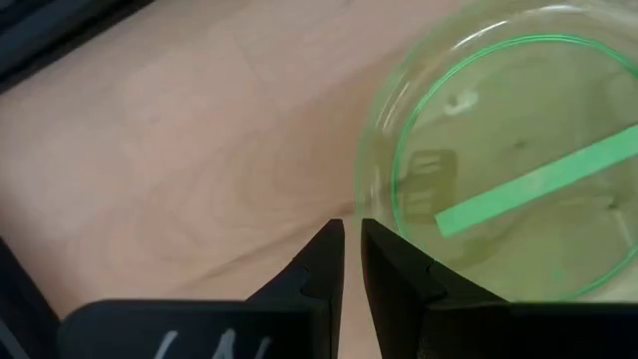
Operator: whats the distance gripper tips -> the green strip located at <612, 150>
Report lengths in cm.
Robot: 11.9
